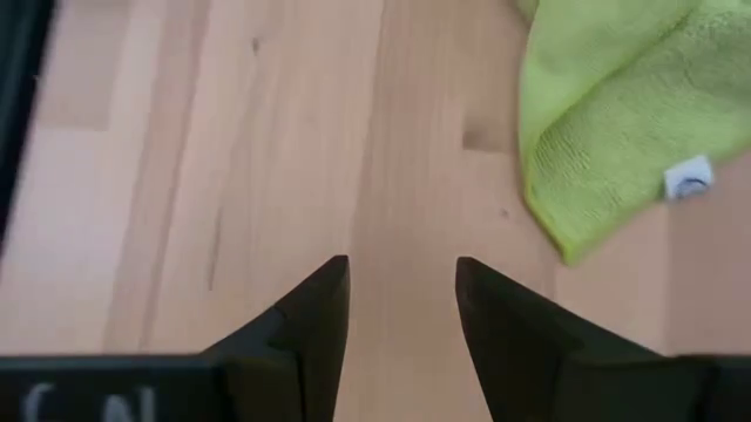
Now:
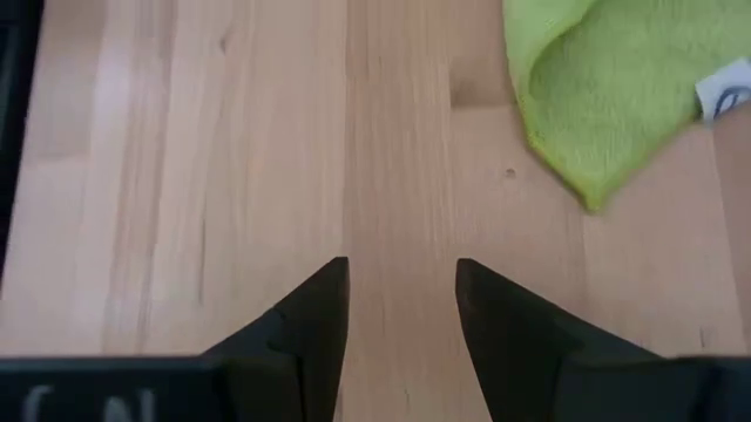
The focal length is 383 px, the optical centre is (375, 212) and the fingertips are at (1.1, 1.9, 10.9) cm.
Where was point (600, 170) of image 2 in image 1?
[578, 225]
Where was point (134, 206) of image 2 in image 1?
[154, 192]
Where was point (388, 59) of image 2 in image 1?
[414, 93]
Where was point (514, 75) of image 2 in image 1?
[522, 133]
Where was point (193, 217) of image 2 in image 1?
[212, 212]
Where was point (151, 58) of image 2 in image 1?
[181, 48]
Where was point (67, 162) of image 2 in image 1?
[85, 132]
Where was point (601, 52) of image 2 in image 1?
[595, 129]
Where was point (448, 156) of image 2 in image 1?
[455, 192]
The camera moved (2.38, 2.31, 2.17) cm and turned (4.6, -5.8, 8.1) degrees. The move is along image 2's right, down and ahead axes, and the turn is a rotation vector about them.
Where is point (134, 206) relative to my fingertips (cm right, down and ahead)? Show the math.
Same point in image 1: (154, 192)
Lens distortion: small
Without the rotation = (154, 192) rotated by (-4.6, 5.8, -8.1) degrees = (204, 250)
Parallax in x = 204 - 134 = 70 px
Pixels from centre = 204 - 375 = -171 px
Depth = (focal length * move right - pixels from centre * move ahead) / parallax = (383 * 2.38 - (-171) * 2.17) / 70 = (911.54 - (-371.07)) / 70 = 1282.61 / 70 = 18.3 cm
Right of the camera ≈ -11.7 cm
Down from the camera ≈ -0.3 cm
Offset = (right, down, depth) - fingertips = (-11.7, -0.3, 18.3) - (1.1, 1.9, 10.9) = (-12.8, -2.2, 7.4) cm
Is that point where the fingertips would close? no
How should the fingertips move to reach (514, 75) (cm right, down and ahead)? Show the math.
Same point in image 1: (522, 133)
Lens distortion: small
Without the rotation = (522, 133) rotated by (-4.6, 5.8, -8.1) degrees = (555, 139)
Parallax in y = 139 - 75 = 64 px
Pixels from centre = 139 - 212 = -73 px
Depth = (focal length * move down - pixels from centre * move ahead) / parallax = (383 * 2.31 - (-73) * 2.17) / 64 = (884.73 - (-158.41)) / 64 = 1043.14 / 64 = 16.3 cm
Right of the camera = (x - centre x) * depth / focal length = (514 - 375) * 16.3 / 383 = 5.9 cm
Down from the camera = (y - centre y) * depth / focal length = (75 - 212) * 16.3 / 383 = -5.8 cm
Offset = (right, down, depth) - fingertips = (5.9, -5.8, 16.3) - (1.1, 1.9, 10.9) = (4.8, -7.7, 5.4) cm
Is that point where the fingertips would close? no
